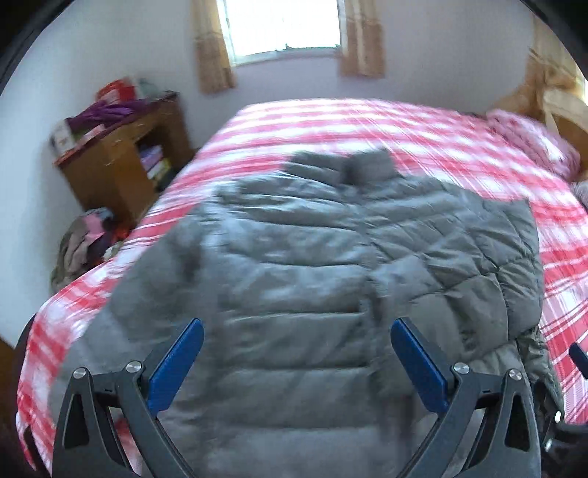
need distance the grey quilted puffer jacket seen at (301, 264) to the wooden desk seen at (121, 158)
59.2 inches
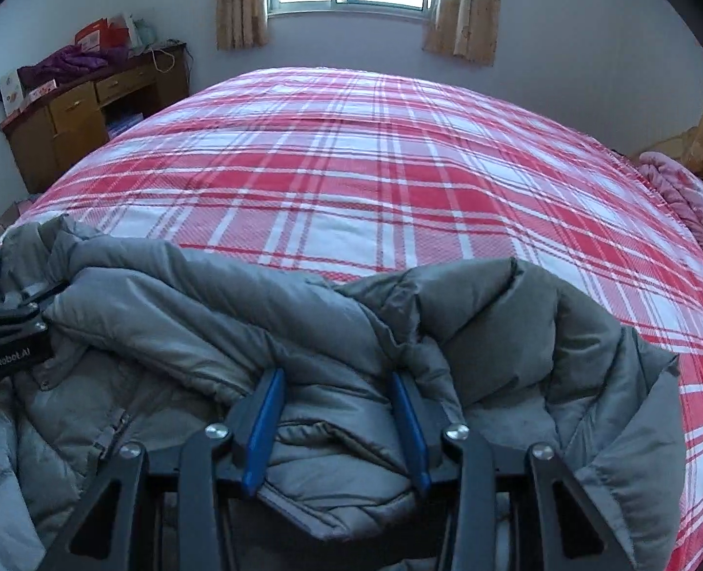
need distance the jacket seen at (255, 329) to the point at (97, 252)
4.1 inches
